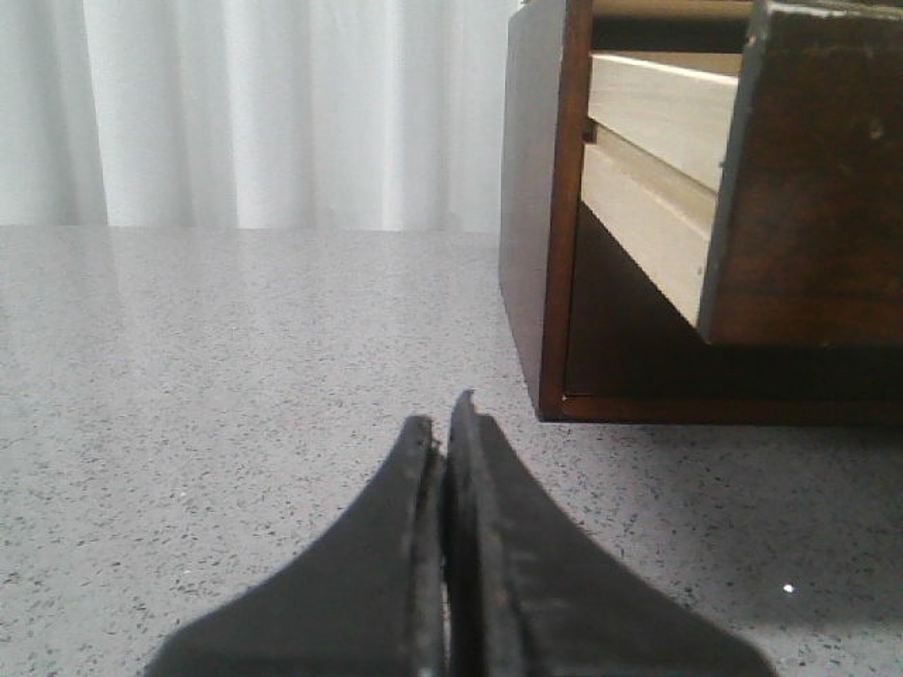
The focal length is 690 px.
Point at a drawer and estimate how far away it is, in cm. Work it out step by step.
Pixel: (744, 172)
Edges: (742, 55), (742, 344)
Span in pixels = 344 − 55 = 289 px
True span ≈ 6.7 cm
Depth = focal length × true span / span in pixels = 690 × 6.7 / 289 = 16.0 cm
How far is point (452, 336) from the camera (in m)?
0.467
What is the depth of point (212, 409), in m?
0.363
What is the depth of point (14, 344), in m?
0.443
